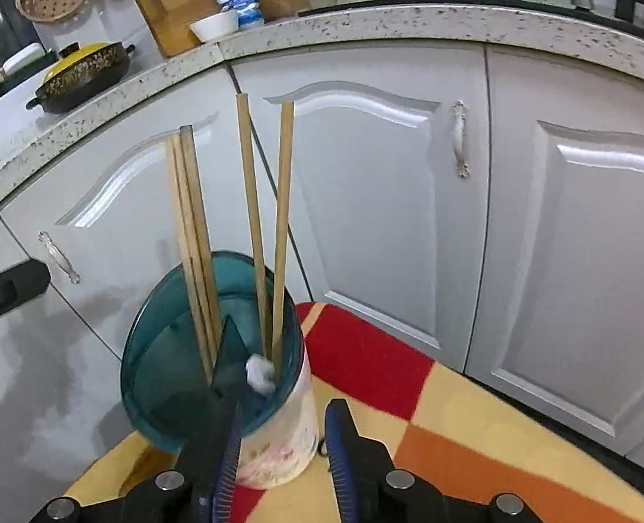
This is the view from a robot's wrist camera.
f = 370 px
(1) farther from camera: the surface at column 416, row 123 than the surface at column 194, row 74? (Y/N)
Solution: N
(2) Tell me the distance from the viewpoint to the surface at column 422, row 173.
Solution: about 0.518 m
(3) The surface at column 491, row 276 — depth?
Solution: about 0.546 m
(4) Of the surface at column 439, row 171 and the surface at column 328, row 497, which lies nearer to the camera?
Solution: the surface at column 328, row 497
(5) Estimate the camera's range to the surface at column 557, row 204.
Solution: about 0.395 m
